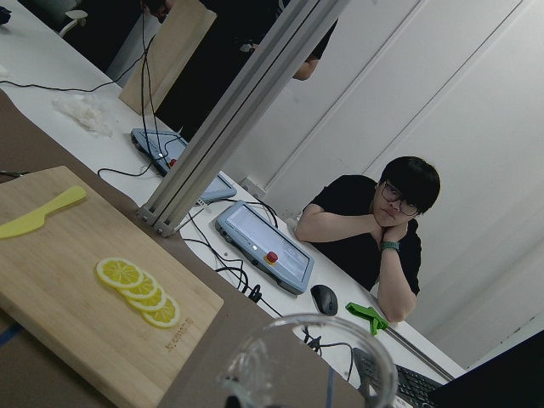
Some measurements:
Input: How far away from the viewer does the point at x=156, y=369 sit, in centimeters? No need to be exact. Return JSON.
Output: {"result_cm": 44}
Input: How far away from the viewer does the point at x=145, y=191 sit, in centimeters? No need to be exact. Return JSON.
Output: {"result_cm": 94}
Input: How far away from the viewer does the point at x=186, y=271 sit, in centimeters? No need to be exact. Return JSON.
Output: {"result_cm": 60}
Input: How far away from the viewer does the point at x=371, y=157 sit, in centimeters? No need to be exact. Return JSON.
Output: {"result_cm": 247}
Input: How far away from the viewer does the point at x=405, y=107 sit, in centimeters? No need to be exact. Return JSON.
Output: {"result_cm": 235}
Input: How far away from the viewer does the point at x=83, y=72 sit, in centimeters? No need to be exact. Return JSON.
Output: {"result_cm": 125}
